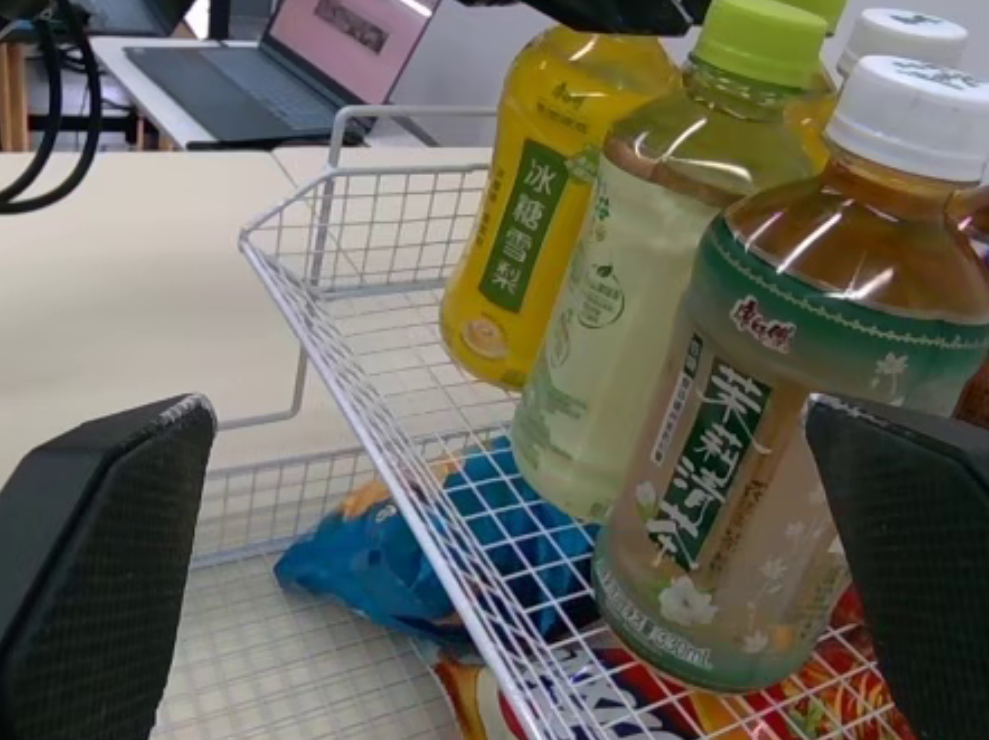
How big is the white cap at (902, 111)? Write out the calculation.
Real size ≈ 3.2 cm
Endpoints: (842, 90), (988, 142)
Size in pixels = √((988 − 842)² + (142 − 90)²) = 155 px
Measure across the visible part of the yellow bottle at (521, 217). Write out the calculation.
Real size ≈ 12.4 cm
Endpoints: (452, 354), (614, 37)
Size in pixels = √((614 − 452)² + (354 − 37)²) = 356 px
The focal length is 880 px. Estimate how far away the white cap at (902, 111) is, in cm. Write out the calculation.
Depth = focal length × real size ÷ size in pixels = 880 × 3.2 ÷ 155 = 18.2 cm
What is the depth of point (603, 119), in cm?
26.5
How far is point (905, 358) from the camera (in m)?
0.180
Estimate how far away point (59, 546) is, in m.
0.065
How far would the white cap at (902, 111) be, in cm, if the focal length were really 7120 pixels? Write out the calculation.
Depth = focal length × real size ÷ size in pixels = 7120 × 3.2 ÷ 155 = 147.0 cm
